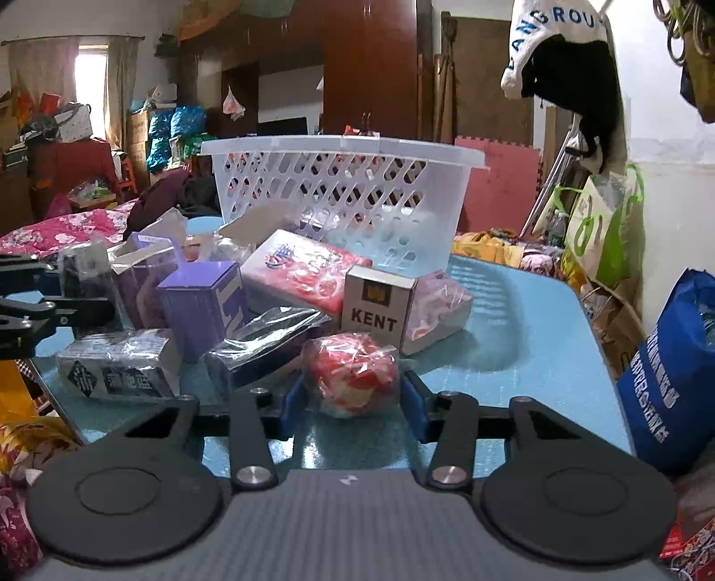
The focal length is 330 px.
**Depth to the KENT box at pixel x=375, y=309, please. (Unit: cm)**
17.6 centimetres.

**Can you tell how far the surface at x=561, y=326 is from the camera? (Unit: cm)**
25.3 centimetres.

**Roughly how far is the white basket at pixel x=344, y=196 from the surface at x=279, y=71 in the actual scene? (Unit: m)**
3.447 metres.

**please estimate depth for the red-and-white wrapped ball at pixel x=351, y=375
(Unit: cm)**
12.2 centimetres.

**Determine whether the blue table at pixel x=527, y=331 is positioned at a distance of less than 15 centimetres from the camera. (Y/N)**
N.

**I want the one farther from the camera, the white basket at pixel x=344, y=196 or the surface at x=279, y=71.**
The surface at x=279, y=71.

